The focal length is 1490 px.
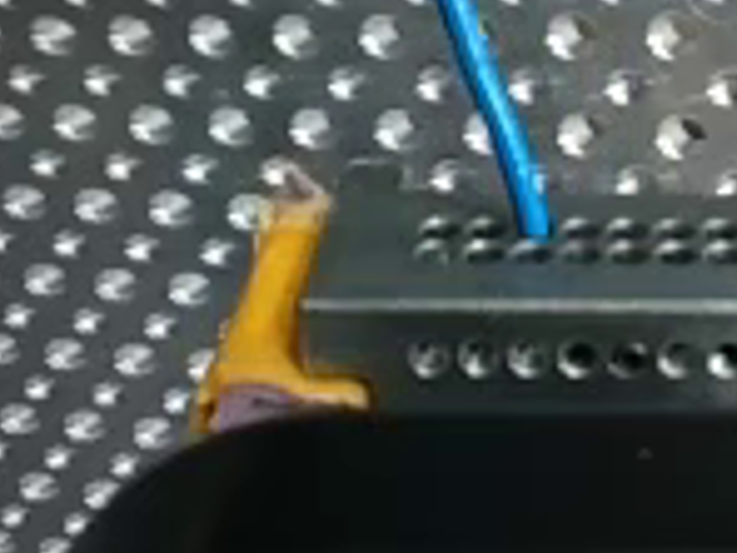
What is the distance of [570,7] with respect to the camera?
27.5cm

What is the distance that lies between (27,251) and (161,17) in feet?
0.255

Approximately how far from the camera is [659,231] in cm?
12.1

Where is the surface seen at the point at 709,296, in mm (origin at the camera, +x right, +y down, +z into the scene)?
(26, 2, 113)

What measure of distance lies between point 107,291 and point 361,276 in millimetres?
250

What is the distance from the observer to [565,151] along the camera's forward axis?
28.9 cm

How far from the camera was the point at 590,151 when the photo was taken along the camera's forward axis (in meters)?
0.287

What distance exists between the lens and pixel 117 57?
1.079 ft

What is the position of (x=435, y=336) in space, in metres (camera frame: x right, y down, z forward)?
(0.005, 0.005, 0.117)

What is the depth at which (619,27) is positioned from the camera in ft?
0.893

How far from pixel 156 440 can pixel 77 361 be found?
0.028 meters

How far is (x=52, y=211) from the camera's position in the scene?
358 mm

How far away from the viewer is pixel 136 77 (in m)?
0.329

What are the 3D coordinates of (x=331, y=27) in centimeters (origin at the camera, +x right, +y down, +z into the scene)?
(-0.8, -5.0, 30.1)

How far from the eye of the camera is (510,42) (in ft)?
0.932
